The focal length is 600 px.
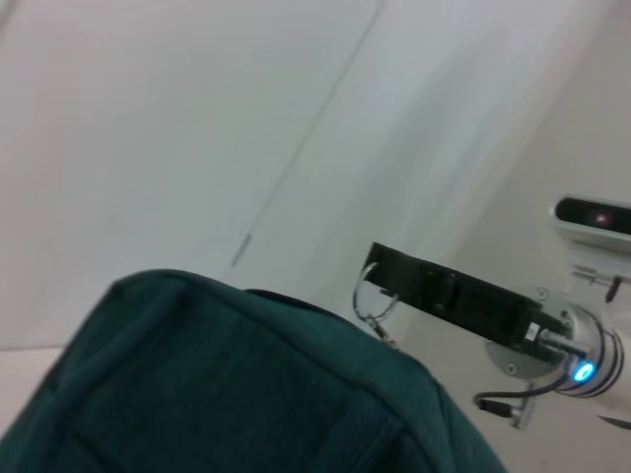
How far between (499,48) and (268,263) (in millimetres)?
567

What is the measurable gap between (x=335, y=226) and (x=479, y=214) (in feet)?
2.680

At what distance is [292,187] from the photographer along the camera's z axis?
712mm

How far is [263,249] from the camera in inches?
29.13

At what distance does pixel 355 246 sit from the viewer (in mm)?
970

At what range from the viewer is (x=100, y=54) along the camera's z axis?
0.413 m

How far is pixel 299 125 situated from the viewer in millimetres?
651

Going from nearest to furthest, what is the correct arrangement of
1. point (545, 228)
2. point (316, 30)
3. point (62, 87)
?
point (62, 87)
point (316, 30)
point (545, 228)

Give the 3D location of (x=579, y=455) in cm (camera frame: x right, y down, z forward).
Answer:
(64.5, 51.8, 144.8)

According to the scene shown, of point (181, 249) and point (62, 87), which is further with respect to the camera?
point (181, 249)

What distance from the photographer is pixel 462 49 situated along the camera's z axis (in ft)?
2.938

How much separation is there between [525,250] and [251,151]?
1134 millimetres

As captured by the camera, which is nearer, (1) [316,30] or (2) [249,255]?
(1) [316,30]

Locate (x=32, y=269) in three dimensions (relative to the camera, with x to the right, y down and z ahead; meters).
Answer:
(-0.213, 0.023, 0.466)

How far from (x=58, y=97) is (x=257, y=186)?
0.273 metres

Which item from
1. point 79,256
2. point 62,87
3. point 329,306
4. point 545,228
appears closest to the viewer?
point 62,87

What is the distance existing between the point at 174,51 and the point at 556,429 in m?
1.374

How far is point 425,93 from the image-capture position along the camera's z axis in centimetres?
86.5

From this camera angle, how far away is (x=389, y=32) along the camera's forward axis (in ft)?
2.291

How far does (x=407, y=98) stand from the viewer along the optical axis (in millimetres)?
827

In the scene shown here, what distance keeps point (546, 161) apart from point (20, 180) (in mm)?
1416

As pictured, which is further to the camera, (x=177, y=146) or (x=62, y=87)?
(x=177, y=146)

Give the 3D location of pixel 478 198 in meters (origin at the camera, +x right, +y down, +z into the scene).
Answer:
(0.415, -0.100, 1.474)
